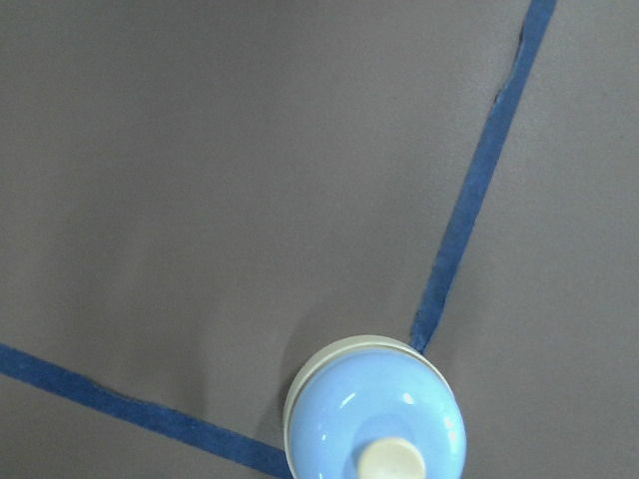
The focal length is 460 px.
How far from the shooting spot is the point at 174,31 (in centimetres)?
17.6

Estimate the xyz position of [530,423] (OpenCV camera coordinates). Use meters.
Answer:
(0.082, 0.071, 0.180)

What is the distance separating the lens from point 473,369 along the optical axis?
0.179 meters

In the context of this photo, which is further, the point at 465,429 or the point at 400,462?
the point at 465,429

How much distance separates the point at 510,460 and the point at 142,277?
15.7 centimetres

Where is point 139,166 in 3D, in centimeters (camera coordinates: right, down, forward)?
(-6.7, -2.8, 17.3)

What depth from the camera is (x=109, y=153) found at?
0.172 m

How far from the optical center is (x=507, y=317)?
181mm

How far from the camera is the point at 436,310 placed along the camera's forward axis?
0.179m

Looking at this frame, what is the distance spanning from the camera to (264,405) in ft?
0.567

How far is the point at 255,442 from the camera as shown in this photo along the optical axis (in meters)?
0.172

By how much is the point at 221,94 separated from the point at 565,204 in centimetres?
14.2

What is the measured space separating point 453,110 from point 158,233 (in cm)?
12.3

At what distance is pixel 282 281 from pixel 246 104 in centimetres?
6.9

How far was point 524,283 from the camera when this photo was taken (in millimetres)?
182

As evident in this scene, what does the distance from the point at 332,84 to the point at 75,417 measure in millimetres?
156

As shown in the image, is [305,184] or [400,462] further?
[305,184]

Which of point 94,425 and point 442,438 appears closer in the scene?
point 442,438

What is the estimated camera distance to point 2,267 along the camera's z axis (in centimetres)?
16.7

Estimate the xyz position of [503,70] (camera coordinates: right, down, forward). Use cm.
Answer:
(7.3, -6.9, 18.5)

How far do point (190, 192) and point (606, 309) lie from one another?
0.556ft
